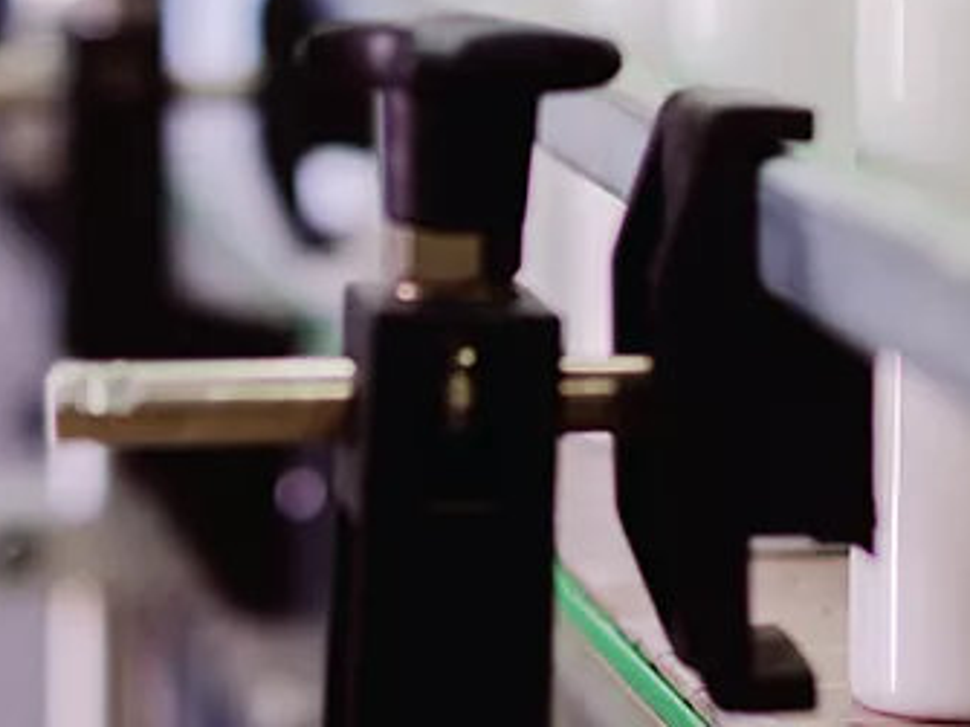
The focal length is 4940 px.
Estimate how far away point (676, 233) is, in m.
0.872
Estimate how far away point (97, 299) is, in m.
1.331
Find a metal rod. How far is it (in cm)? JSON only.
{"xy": [273, 398], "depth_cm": 89.8}
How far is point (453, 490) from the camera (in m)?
0.895
